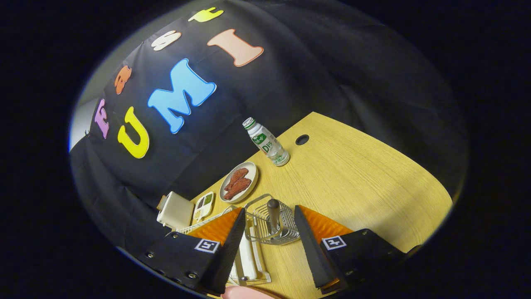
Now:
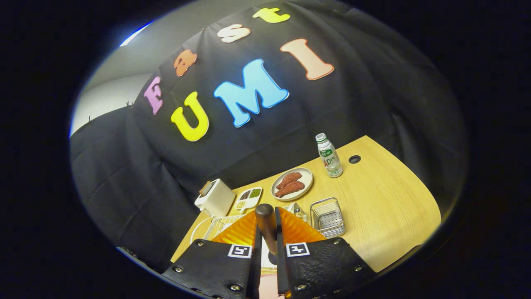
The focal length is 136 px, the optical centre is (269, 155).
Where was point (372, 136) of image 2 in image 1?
[322, 111]
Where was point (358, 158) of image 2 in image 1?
[307, 137]
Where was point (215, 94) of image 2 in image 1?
[149, 104]
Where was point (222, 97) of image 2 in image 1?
[155, 106]
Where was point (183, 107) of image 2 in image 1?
[125, 125]
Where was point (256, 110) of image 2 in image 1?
[188, 111]
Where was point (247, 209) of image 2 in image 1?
[204, 217]
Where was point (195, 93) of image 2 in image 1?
[131, 108]
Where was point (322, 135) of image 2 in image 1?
[250, 119]
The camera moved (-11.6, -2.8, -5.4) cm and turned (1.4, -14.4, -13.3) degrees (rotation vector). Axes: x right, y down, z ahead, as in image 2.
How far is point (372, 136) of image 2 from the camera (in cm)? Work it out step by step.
In image 1: (322, 111)
Lens distortion: too large to triangulate
Depth ≈ 60.6 cm
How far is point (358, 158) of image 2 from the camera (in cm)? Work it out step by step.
In image 1: (307, 137)
Lens distortion: too large to triangulate
Depth ≈ 49.5 cm
